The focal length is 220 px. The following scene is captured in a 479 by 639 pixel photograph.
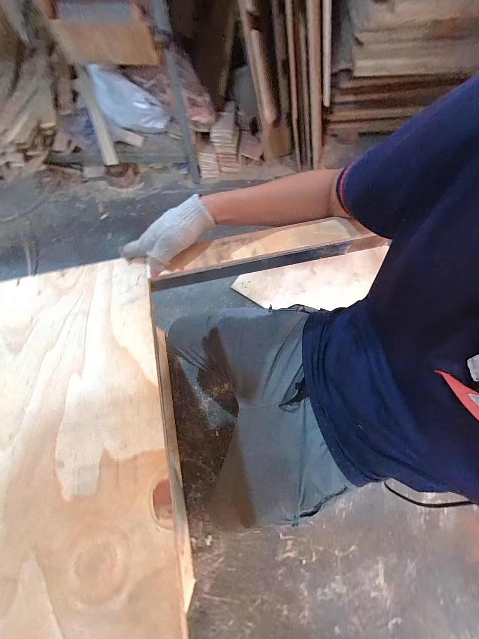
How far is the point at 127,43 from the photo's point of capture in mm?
590

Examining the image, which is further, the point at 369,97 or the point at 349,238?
the point at 369,97

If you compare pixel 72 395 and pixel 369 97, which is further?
pixel 369 97

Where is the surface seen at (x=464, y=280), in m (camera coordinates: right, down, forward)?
(0.189, -0.033, 0.185)

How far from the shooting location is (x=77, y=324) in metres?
0.340

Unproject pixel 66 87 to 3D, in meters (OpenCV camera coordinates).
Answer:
(-0.632, -0.847, 0.854)

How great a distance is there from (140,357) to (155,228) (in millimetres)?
192

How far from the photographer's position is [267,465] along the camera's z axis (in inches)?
17.87

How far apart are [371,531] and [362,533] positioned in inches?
0.99

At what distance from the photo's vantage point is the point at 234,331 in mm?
505

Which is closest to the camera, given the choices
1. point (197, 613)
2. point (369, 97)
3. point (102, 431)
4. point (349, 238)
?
point (102, 431)

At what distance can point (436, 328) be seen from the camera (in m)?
0.218

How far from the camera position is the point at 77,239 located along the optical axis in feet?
3.053

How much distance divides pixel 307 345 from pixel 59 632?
48.2cm

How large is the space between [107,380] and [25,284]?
21.8 centimetres

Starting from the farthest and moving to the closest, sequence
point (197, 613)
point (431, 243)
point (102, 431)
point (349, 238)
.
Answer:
1. point (197, 613)
2. point (349, 238)
3. point (102, 431)
4. point (431, 243)

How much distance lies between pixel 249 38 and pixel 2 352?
101.8 cm

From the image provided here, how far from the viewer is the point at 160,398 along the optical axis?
30.6 centimetres

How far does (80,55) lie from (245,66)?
0.618 m

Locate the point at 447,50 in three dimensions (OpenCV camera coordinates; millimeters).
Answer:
(595, -768, 645)

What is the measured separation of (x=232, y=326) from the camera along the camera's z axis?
1.675 feet

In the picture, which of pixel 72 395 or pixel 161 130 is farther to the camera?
pixel 161 130

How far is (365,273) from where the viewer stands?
812 mm
